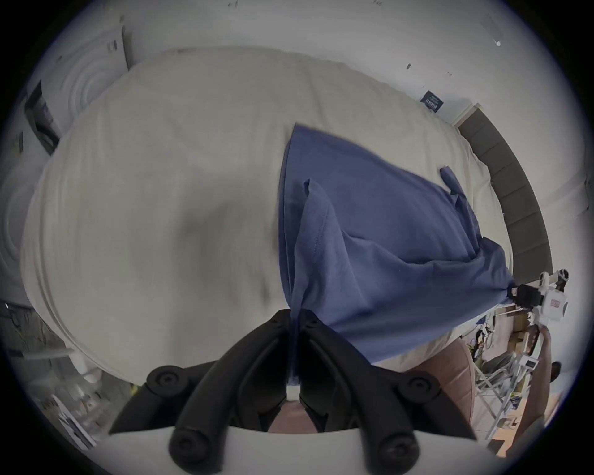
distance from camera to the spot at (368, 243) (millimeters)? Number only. 214
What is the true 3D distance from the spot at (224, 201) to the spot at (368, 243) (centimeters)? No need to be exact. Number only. 19
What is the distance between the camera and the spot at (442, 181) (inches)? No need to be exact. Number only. 14
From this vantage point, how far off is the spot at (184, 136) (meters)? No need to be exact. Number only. 0.21
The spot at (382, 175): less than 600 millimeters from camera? yes
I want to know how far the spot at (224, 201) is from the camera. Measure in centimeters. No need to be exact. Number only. 20
